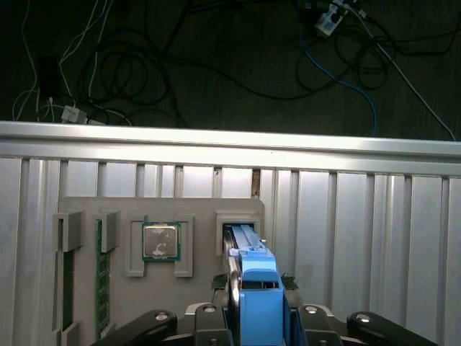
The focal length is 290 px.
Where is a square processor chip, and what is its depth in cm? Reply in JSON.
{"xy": [160, 241], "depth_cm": 26.9}
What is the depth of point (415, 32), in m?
1.122
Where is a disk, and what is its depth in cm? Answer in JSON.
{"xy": [245, 236], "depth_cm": 20.3}
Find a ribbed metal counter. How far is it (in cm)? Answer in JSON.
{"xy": [360, 217], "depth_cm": 29.3}
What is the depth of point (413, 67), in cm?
112.1
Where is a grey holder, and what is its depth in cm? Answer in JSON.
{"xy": [195, 209], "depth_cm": 28.2}
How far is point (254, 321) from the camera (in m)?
0.126
